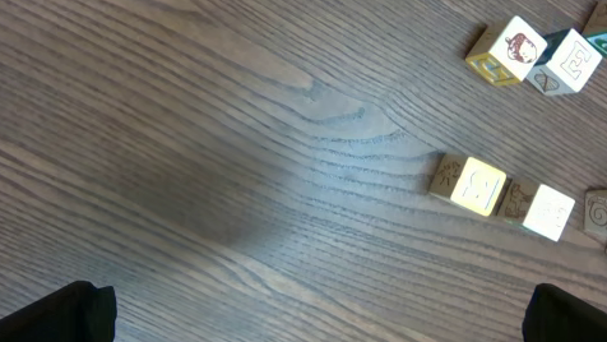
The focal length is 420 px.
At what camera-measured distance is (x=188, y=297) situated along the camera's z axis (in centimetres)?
26.8

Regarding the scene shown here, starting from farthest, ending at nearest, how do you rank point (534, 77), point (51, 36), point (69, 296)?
point (534, 77) → point (51, 36) → point (69, 296)

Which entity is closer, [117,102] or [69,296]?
[69,296]

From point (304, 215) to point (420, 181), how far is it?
0.085 metres

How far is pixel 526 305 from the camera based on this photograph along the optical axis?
1.034 feet

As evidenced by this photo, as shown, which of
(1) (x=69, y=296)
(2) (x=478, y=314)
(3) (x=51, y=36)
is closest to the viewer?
(1) (x=69, y=296)

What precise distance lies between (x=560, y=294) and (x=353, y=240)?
0.201 metres

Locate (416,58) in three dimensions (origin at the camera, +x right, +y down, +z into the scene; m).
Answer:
(0.077, -0.077, 0.280)

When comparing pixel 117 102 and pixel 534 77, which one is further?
pixel 534 77

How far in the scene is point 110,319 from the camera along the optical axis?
10.1cm

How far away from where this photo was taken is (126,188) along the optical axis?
255 mm

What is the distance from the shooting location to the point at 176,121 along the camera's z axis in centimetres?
25.6

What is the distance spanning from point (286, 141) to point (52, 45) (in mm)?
150

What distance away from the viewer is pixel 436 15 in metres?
0.279

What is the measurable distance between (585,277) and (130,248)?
0.337 m

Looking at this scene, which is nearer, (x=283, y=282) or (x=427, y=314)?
(x=283, y=282)

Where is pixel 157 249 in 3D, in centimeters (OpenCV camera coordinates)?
(-9.2, 4.9, 26.2)

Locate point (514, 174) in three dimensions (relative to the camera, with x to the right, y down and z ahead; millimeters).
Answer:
(154, 2, 302)

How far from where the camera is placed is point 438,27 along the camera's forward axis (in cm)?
28.0

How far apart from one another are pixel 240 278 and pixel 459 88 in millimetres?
198

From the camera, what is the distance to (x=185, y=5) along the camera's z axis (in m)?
0.251

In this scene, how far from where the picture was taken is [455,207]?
296 mm

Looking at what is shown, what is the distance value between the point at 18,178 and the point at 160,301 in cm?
11.3
